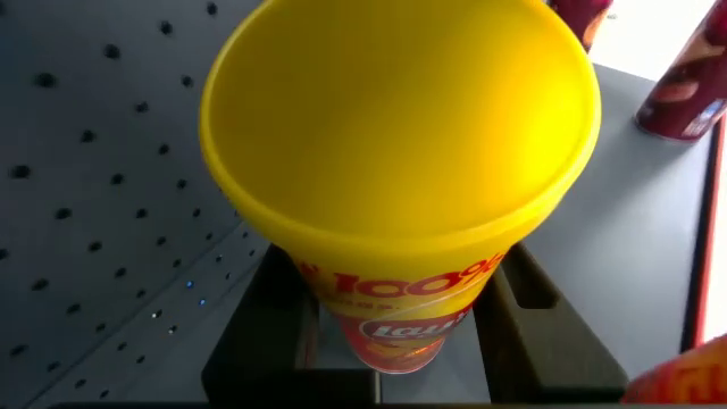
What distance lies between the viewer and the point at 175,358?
0.845 ft

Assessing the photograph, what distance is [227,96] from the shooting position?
2.39 inches

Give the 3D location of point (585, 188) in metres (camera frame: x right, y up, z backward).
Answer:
(0.209, 0.023, -0.348)

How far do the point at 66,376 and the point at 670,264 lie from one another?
41.9cm

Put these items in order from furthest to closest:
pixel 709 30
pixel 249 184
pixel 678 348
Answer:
pixel 709 30, pixel 678 348, pixel 249 184

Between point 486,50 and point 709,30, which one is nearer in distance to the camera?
point 486,50

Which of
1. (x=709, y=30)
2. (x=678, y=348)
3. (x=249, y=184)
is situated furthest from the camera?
(x=709, y=30)

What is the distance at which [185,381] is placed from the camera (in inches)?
9.65

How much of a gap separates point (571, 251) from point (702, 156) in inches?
8.16

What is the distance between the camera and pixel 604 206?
33.2 cm

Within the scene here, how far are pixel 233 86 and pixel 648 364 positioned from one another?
0.300m

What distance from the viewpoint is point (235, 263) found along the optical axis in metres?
0.283

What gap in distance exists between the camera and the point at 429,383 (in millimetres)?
239

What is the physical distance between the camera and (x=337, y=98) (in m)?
0.059

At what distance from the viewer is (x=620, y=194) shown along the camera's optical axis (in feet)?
1.120

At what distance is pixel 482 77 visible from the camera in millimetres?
59

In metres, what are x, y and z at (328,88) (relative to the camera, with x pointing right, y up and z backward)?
(-0.006, 0.020, -0.060)

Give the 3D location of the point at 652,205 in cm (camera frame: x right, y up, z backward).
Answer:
(25.9, 0.7, -33.2)

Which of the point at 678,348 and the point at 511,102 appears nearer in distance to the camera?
the point at 511,102

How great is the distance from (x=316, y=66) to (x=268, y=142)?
1.6cm

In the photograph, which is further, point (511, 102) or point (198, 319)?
point (198, 319)

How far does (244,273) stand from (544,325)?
10.27 inches

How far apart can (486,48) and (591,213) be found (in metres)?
0.324
